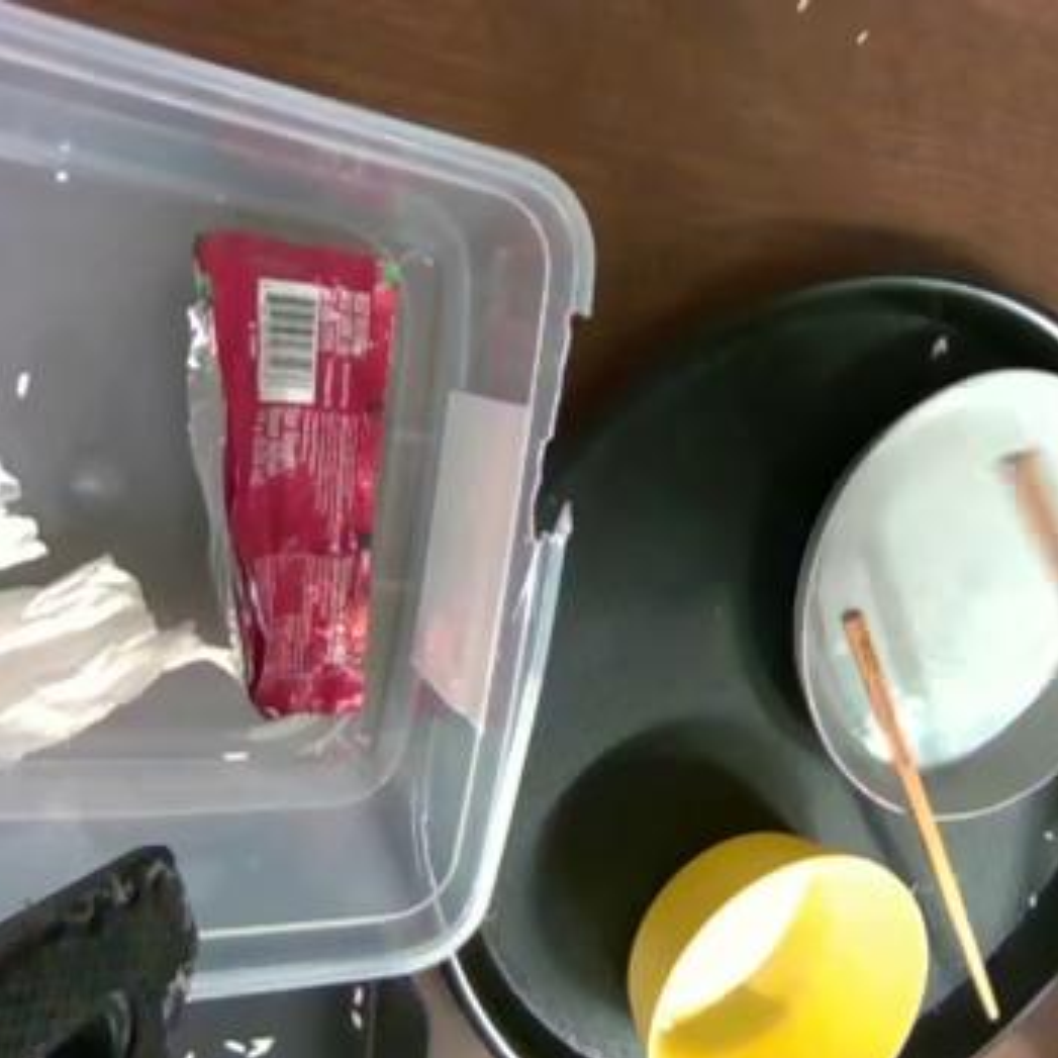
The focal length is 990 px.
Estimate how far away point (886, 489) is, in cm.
38.5
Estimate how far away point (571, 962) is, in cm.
36.9
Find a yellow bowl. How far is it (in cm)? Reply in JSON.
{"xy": [780, 938], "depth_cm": 40.7}
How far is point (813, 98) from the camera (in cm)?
34.7
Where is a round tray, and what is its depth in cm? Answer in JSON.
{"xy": [680, 762], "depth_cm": 37.4}
